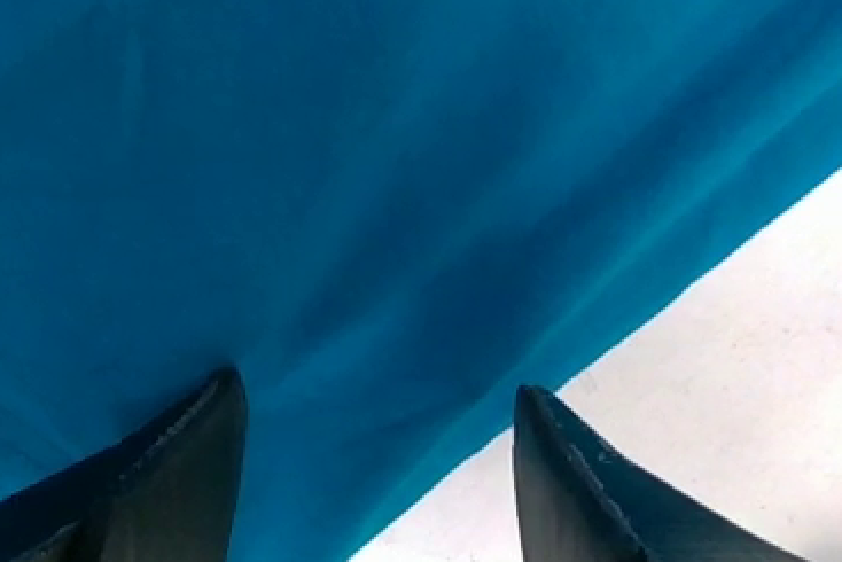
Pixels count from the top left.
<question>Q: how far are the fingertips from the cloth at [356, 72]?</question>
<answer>5 centimetres, roughly.</answer>
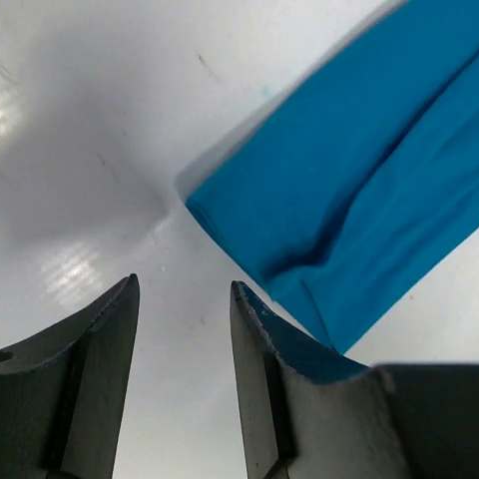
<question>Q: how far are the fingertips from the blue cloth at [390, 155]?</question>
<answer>14 centimetres, roughly.</answer>
